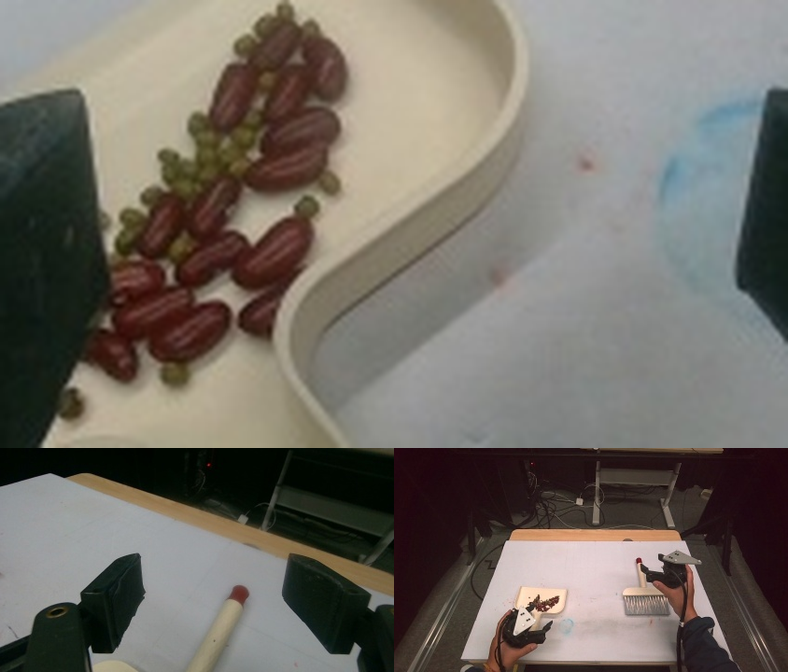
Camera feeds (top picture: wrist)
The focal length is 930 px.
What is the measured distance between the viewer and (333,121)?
0.186m

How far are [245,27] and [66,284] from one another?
12.8 cm

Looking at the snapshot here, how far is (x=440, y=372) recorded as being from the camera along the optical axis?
0.158 metres

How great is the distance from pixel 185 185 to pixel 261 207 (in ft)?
0.054

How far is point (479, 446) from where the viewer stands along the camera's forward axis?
0.150 meters

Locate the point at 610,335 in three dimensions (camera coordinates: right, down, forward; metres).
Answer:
(0.036, 0.019, 0.157)

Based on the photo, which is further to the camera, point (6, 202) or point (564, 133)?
point (564, 133)

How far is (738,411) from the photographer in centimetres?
14.6

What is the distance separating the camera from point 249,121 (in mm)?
190

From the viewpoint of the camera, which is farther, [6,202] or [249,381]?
[249,381]

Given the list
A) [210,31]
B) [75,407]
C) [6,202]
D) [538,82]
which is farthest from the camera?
[210,31]

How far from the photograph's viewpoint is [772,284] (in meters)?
0.104

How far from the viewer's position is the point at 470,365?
15.8 cm

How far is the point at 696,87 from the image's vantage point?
0.181m

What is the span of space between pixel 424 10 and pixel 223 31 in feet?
0.154

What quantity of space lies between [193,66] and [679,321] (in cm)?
11.9

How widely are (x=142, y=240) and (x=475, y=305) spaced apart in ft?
0.214

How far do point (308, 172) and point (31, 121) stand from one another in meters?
0.088

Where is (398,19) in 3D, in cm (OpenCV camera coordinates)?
(0.1, -4.6, 20.6)

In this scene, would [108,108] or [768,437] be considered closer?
[768,437]

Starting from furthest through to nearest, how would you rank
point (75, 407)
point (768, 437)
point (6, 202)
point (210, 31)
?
point (210, 31)
point (75, 407)
point (768, 437)
point (6, 202)

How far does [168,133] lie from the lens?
0.198m

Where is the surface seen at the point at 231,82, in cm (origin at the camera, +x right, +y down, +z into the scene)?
(-3.4, -3.0, 19.4)
